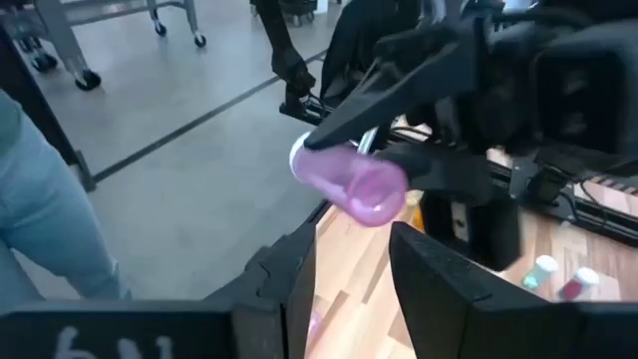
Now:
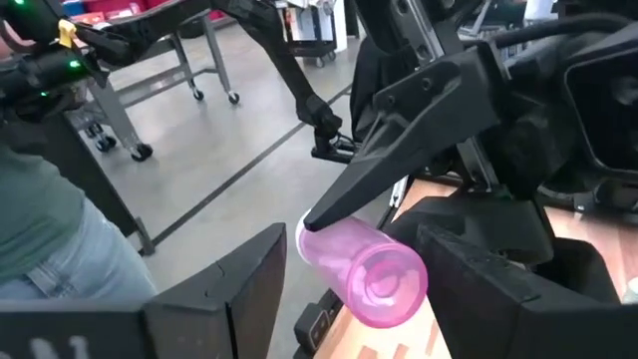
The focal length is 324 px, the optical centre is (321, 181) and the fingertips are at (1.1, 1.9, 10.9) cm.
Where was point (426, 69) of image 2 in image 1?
[427, 29]
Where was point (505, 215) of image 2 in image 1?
[462, 165]
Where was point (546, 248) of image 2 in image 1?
[484, 195]
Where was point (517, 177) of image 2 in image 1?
[478, 135]
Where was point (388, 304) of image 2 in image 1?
[375, 210]
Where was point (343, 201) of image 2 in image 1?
[343, 129]
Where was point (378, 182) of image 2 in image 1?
[370, 120]
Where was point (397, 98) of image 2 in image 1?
[397, 48]
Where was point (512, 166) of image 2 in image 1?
[476, 126]
